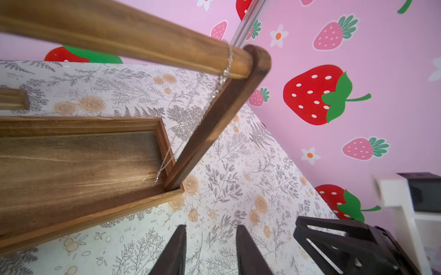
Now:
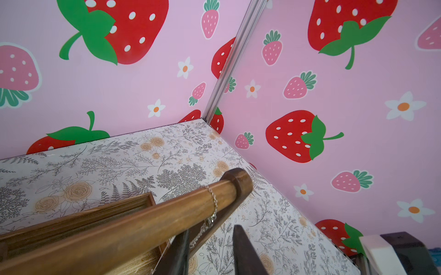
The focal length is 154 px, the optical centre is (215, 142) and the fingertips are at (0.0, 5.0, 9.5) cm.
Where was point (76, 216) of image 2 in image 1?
[91, 119]
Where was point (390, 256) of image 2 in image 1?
[401, 188]
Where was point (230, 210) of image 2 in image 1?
[241, 93]
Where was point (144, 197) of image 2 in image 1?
[154, 121]
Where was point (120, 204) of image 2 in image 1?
[131, 120]
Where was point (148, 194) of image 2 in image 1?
[158, 119]
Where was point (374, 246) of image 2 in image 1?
[385, 178]
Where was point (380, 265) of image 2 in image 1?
[385, 195]
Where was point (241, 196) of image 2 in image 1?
[257, 69]
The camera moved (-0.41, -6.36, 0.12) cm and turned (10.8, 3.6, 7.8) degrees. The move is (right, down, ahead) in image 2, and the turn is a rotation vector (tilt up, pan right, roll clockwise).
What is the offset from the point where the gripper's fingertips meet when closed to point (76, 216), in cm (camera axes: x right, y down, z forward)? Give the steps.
Match in image 1: (91, 119)
Lens distortion: small, but non-square pixels can throw off triangulation
Estimated depth: about 24.2 cm
Right of the camera: about -21.8 cm
Down from the camera: about 10.9 cm
From the fingertips = (right, down, depth) - fingertips = (-21.8, 10.9, 24.2) - (0.0, 5.0, 9.5) = (-21.8, 5.9, 14.7) cm
If I closed now, would that point be between the fingertips? no
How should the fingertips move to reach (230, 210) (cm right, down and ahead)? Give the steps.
Match in image 1: (241, 93)
Lens distortion: small
Without the rotation = (241, 93) rotated by (-10.8, -3.6, -7.8) degrees = (226, 121)
Shift in y = 121 - 210 = -89 px
Pixels from centre = 121 - 142 = -21 px
Depth = (focal length * move down - pixels from centre * move ahead) / shift = (154 * (-6.36) - (-21) * 0.12) / (-89) = (-979.44 - (-2.52)) / (-89) = -976.92 / (-89) = 11.0 cm
Right of the camera: about 1.1 cm
Down from the camera: about 4.6 cm
From the fingertips = (right, down, depth) - fingertips = (1.1, 4.6, 11.0) - (0.0, 5.0, 9.5) = (1.1, -0.4, 1.5) cm
If I closed now, would that point be between the fingertips? no
